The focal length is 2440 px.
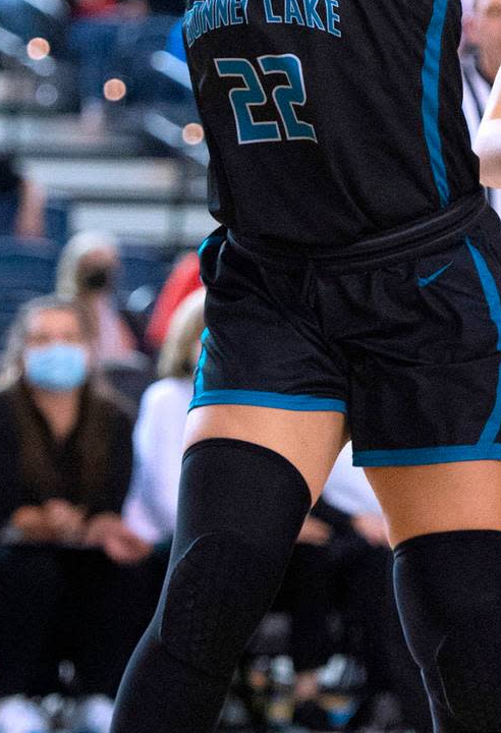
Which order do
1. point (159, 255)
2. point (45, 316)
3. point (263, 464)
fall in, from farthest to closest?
point (159, 255) → point (45, 316) → point (263, 464)

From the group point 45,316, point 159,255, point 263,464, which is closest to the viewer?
point 263,464

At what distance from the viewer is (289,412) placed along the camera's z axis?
3401mm

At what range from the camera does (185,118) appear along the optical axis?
41.2ft

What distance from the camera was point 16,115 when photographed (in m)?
12.4

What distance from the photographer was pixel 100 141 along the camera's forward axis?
12.9 m

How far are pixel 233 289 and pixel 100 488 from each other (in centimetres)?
481

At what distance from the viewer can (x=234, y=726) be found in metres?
8.62

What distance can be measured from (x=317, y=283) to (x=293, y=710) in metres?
5.19

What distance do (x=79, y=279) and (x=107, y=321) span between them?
277 millimetres

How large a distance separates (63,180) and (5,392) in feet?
14.7

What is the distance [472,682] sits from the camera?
3.44 metres

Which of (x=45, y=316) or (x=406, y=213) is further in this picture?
(x=45, y=316)

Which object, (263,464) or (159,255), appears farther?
(159,255)

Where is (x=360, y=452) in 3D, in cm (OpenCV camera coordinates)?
(16, 12, 347)

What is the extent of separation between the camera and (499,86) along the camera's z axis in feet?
12.1

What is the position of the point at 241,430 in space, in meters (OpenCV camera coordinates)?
(-0.01, 0.09, 3.38)

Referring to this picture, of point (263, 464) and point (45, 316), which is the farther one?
point (45, 316)

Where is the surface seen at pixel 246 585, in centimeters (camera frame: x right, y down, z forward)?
(0, 30, 333)

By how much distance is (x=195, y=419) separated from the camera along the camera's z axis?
3.44 meters

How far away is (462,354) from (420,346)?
0.21ft

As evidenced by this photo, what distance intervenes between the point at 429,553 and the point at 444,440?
16 centimetres

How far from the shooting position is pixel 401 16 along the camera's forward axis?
11.3 feet
